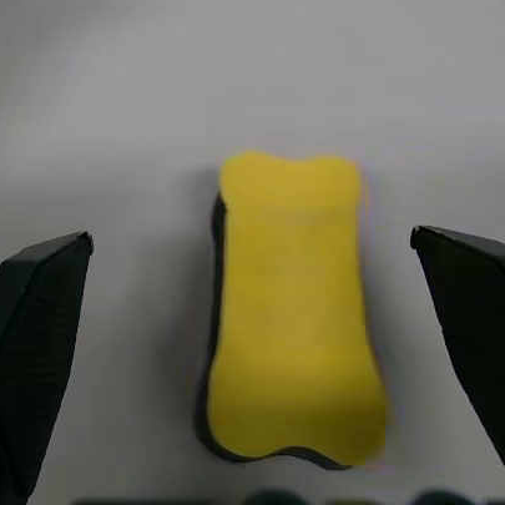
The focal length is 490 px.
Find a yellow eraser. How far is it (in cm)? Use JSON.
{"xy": [293, 387], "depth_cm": 10.3}
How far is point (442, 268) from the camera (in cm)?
9.3
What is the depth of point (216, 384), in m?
0.104
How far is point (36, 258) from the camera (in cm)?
7.8
